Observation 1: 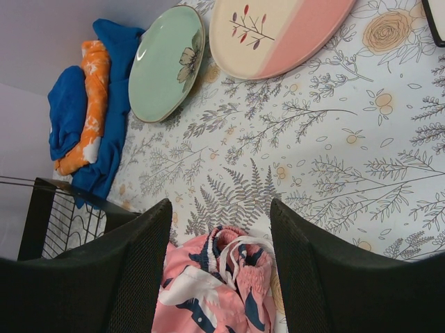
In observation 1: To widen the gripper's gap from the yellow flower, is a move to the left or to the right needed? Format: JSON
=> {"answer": "left"}
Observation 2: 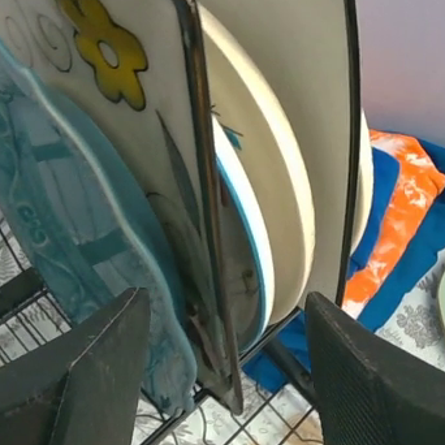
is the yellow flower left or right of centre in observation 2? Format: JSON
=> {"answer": "left"}
